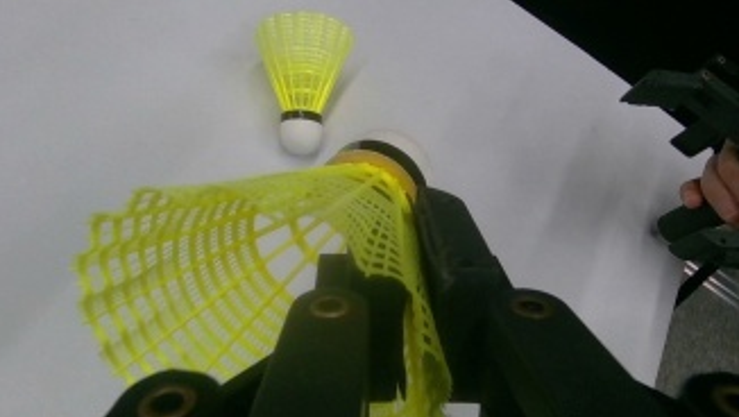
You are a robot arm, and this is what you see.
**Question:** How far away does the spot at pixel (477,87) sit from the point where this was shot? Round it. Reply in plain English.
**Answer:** Estimated at 39 centimeters.

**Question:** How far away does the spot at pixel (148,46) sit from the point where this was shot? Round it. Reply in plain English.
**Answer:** Estimated at 31 centimeters.

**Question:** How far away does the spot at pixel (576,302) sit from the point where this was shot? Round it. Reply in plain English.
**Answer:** Estimated at 33 centimeters.

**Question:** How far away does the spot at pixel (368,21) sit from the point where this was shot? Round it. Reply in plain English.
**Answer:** Estimated at 39 centimeters.

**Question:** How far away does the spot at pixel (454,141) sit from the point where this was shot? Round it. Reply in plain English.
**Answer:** Estimated at 36 centimeters.

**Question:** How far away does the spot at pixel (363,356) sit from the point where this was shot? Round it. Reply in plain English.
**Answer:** Estimated at 6 centimeters.

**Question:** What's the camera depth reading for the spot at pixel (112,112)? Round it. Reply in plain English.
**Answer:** Close to 28 centimeters.

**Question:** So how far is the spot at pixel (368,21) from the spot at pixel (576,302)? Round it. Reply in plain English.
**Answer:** ~26 centimeters

